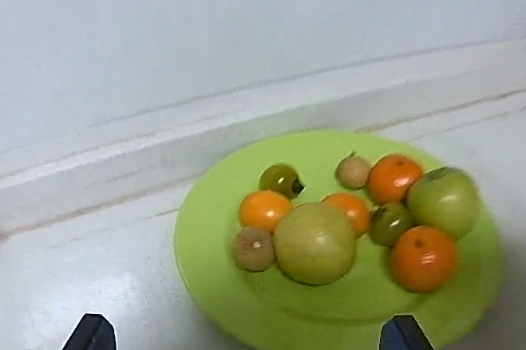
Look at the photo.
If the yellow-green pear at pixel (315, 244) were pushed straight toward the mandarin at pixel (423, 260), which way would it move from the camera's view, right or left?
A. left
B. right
B
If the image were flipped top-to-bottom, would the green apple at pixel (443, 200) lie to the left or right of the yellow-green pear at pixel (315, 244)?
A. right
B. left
A
